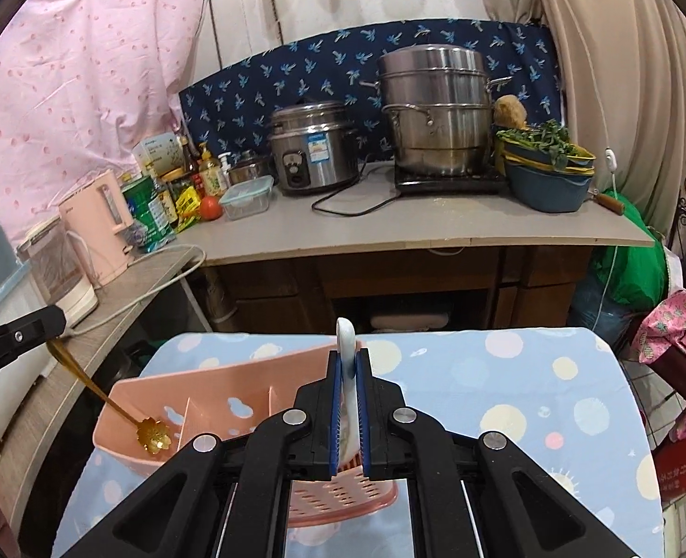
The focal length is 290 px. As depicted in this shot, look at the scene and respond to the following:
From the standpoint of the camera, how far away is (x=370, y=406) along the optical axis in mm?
75

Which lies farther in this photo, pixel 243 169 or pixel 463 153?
pixel 243 169

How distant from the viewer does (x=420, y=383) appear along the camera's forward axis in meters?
0.283

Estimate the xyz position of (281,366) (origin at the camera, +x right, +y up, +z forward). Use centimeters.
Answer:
(-3.6, -5.1, 16.0)

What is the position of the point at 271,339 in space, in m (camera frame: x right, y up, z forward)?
(-0.098, -0.082, 0.387)

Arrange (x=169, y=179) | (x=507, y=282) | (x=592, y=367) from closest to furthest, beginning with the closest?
(x=592, y=367) < (x=507, y=282) < (x=169, y=179)

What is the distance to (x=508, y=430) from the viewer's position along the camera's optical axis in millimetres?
210

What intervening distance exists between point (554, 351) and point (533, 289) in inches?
16.70

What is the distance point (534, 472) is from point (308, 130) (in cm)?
78.6

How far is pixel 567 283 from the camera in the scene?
23.55 inches

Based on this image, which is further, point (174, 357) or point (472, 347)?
point (174, 357)

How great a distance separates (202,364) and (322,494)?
295mm

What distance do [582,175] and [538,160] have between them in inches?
4.47

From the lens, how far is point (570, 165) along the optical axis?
1.358 feet

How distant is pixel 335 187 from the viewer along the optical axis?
0.788 meters

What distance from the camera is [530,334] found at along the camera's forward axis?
29.9cm

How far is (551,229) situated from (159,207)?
957 millimetres

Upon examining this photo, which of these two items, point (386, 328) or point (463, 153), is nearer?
point (463, 153)

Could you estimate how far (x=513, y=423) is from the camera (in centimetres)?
21.4

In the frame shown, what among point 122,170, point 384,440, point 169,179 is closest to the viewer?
point 384,440

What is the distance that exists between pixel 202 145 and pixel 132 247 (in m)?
0.463

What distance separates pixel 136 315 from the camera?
1.347 feet

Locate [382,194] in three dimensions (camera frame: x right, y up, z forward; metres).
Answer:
(0.099, 0.211, 0.702)
